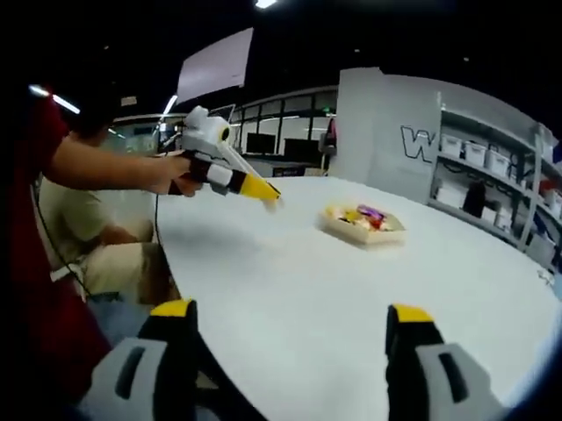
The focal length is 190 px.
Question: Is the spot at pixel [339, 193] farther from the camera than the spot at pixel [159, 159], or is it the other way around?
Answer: the spot at pixel [339, 193]

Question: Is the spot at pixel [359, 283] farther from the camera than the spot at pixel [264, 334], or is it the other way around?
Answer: the spot at pixel [359, 283]

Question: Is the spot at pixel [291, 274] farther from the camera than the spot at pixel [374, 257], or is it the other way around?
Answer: the spot at pixel [374, 257]

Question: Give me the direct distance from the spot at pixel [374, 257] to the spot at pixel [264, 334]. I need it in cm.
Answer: 23.6 centimeters

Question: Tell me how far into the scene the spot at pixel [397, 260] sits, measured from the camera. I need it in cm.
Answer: 28.8 centimeters

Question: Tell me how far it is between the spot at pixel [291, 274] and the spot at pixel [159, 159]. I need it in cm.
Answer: 26.4 centimeters

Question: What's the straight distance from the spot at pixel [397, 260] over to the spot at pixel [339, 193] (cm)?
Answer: 52.2 centimeters

